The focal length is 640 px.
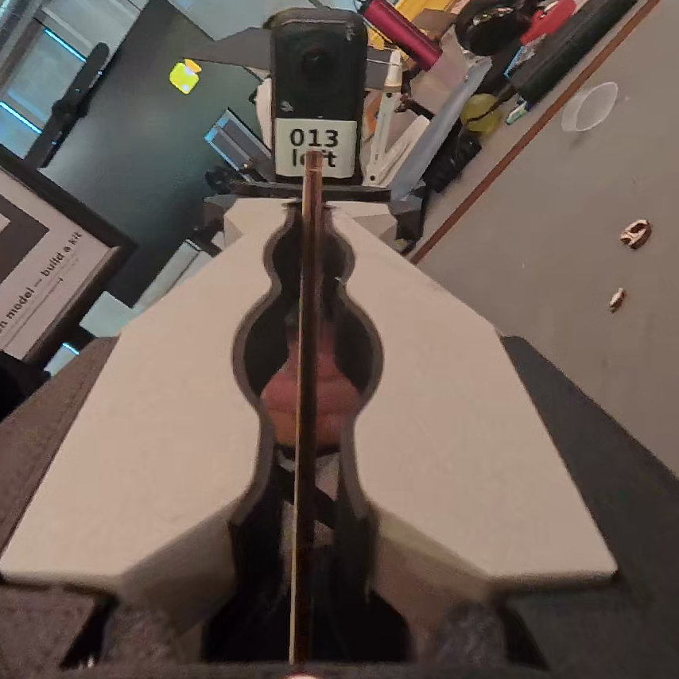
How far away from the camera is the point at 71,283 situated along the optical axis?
2.337 feet

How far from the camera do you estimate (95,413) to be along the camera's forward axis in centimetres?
8.1

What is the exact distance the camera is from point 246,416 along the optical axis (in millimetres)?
82

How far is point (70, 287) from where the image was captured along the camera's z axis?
712mm

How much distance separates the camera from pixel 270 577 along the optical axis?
314 millimetres

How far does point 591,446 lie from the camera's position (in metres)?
0.081

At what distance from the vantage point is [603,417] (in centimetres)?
8.5

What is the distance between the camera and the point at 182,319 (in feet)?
0.318

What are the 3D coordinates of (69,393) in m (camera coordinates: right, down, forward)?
(-0.036, 0.007, 0.084)

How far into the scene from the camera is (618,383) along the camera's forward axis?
297 millimetres
